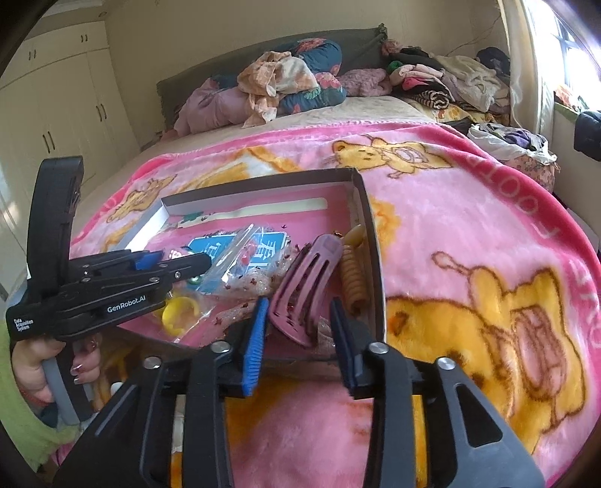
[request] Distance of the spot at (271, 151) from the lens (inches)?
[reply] about 18.6 in
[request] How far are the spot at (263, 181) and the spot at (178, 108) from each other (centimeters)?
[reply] about 217.6 cm
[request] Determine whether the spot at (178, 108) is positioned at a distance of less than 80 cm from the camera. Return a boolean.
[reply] false
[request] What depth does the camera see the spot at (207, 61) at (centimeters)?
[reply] about 149.1 cm
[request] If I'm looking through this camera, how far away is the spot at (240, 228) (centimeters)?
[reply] about 26.5 cm
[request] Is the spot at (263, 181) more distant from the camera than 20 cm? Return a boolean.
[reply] true
